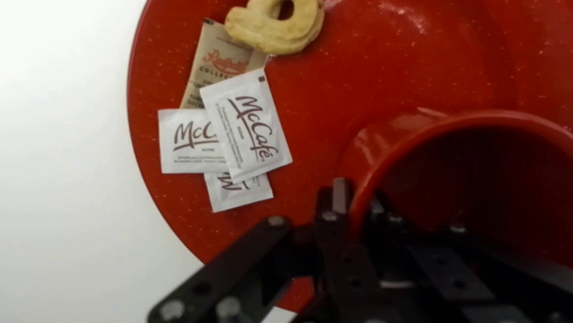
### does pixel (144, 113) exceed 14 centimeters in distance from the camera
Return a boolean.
True

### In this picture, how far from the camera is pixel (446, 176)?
21.2 centimeters

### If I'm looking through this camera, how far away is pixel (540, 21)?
17.7 centimeters

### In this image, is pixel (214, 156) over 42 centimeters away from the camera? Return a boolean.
False

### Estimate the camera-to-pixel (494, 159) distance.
19.4 centimeters

